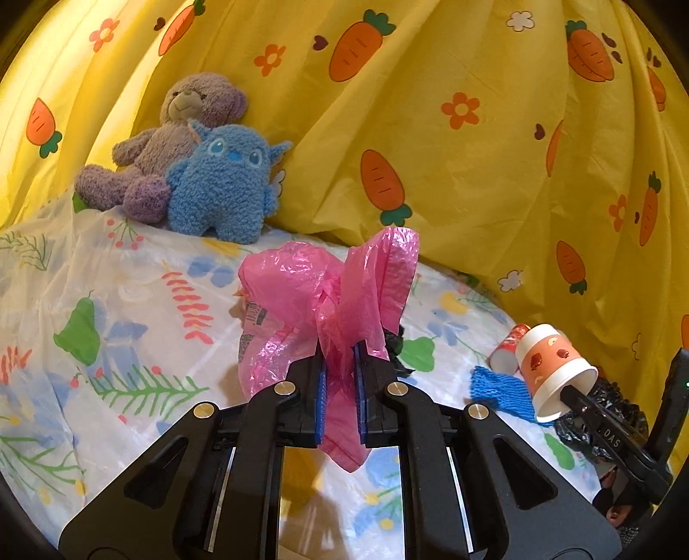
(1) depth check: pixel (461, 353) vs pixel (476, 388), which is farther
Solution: pixel (461, 353)
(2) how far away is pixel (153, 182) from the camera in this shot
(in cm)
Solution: about 30.0 centimeters
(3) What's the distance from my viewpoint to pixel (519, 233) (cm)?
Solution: about 42.7 centimeters
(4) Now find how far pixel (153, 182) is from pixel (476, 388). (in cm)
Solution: about 54.3 centimeters
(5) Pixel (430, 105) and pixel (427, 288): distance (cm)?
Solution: about 37.1 centimeters
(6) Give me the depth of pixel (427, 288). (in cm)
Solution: about 50.2 centimeters
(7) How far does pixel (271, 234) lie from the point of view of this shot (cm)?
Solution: about 46.9 centimeters
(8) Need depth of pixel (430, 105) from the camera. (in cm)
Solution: about 41.8 centimeters
